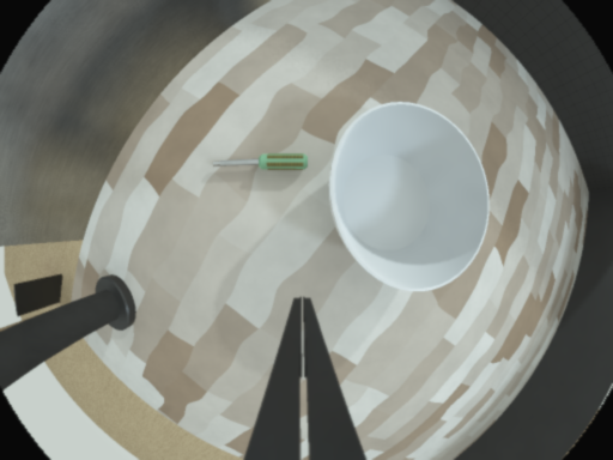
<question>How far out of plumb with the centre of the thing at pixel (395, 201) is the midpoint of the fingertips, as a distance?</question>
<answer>12.9 cm</answer>
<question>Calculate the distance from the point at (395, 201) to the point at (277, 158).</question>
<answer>15.0 cm</answer>
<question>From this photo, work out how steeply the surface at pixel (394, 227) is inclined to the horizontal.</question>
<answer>0°</answer>
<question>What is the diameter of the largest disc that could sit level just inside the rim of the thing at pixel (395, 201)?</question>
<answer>16.9 cm</answer>
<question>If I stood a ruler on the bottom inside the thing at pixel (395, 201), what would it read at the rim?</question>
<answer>8.4 cm</answer>
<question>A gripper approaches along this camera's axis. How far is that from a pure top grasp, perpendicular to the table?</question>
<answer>2°</answer>
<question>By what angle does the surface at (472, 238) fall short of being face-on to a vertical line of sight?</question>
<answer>84°</answer>
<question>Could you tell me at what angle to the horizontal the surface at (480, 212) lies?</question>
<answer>84°</answer>
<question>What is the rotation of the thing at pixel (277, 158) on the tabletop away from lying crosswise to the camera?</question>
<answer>1°</answer>
